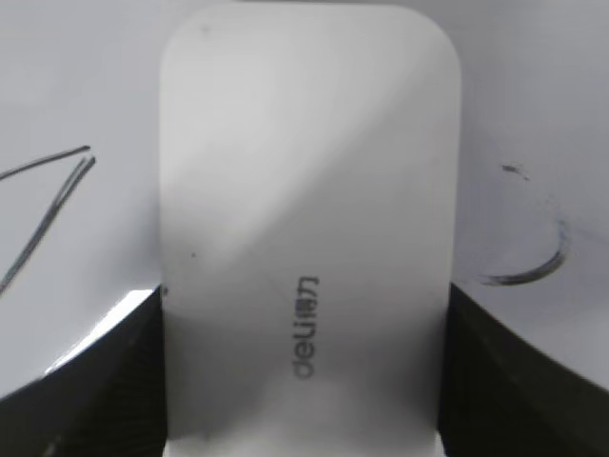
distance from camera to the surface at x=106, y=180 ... 139 millimetres
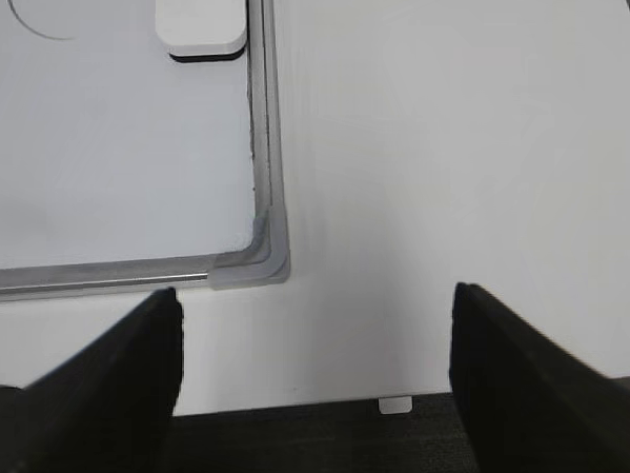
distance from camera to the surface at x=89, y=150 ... 337 millimetres
